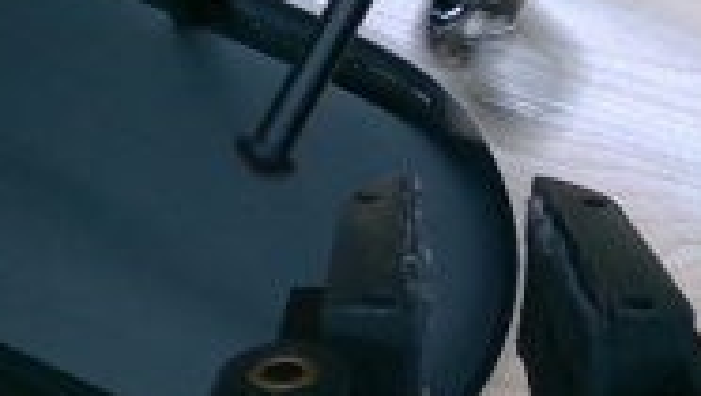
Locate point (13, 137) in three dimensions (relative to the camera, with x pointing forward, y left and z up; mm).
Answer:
(304, 121, 22)

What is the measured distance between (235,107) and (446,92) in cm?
7.6

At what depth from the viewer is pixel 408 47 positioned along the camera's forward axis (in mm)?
297

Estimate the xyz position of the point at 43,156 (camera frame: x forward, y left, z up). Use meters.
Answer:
(0.302, 0.110, 0.015)

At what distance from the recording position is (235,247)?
29.3 cm

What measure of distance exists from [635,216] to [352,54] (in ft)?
0.380

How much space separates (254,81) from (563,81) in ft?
0.366

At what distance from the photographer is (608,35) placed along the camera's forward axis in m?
0.295

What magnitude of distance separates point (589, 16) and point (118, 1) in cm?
17.2

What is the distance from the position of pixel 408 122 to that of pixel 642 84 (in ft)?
0.282

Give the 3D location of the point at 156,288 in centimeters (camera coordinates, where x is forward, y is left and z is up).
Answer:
(29.4, 6.8, -3.2)

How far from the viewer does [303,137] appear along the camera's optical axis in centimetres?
29.5

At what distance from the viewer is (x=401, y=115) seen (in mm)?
293

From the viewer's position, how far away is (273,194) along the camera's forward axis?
0.294m

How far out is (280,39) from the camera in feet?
0.977

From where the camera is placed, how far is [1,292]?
0.976 ft

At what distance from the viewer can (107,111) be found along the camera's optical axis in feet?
0.992

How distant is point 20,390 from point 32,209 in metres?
0.064
